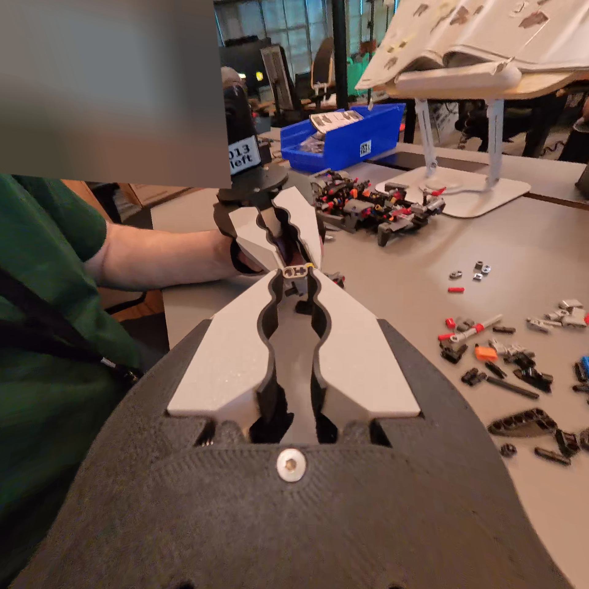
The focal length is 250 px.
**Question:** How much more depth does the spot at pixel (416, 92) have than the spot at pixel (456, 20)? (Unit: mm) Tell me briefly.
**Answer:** 68 millimetres behind.

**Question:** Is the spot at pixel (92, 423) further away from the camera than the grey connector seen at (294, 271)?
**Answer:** Yes

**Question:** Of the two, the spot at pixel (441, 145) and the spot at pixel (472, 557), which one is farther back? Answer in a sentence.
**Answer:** It would be the spot at pixel (441, 145).

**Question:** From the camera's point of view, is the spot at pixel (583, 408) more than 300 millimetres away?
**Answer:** No

